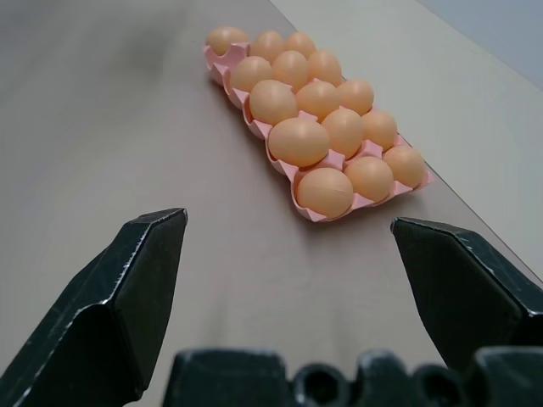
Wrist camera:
Question: Compute the depth difference, point x=333, y=125 minus point x=285, y=250.
Answer: Approx. 0.043 m

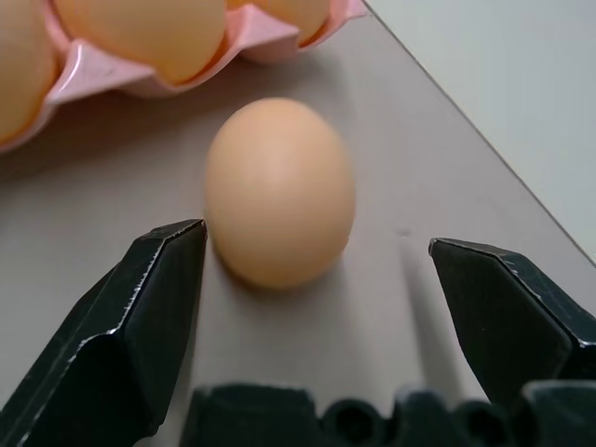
Question: Compute the depth difference, point x=496, y=184 minus point x=266, y=365.
Answer: Approx. 0.062 m

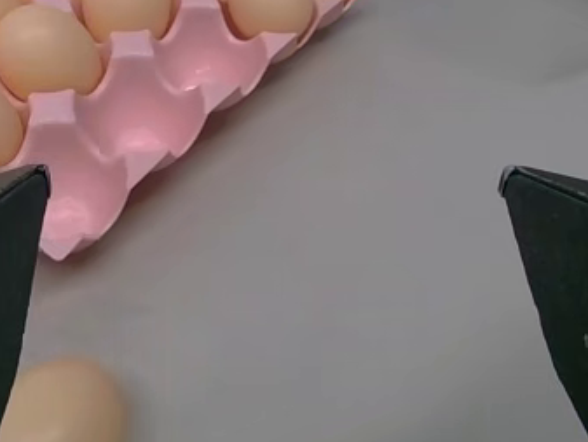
Question: Compute the depth difference, point x=524, y=65 minus point x=136, y=205.
Answer: Approx. 0.091 m

